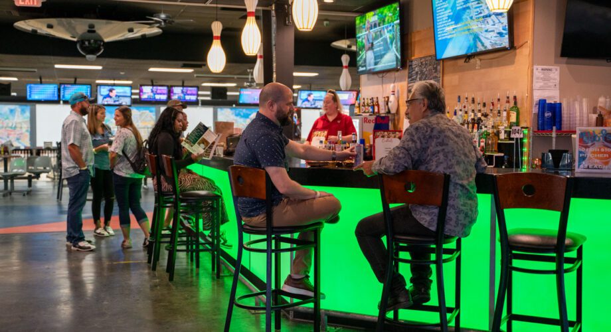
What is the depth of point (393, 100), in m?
7.363
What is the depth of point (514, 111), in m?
5.383
